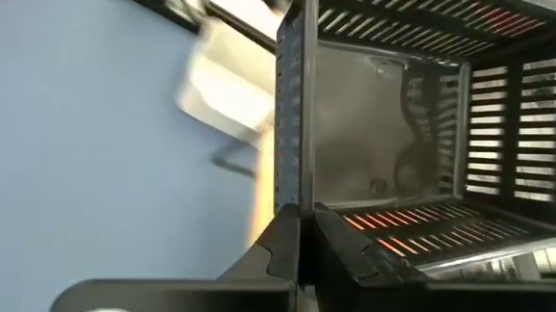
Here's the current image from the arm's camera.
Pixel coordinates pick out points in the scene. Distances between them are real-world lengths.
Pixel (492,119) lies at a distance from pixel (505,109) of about 1 cm.
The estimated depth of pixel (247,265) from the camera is 6 cm.
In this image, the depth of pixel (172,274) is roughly 40 cm.
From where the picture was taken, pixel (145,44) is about 48 cm away.
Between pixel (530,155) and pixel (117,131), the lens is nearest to pixel (530,155).
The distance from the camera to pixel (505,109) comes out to 22 cm.
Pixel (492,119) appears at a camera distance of 23 cm.
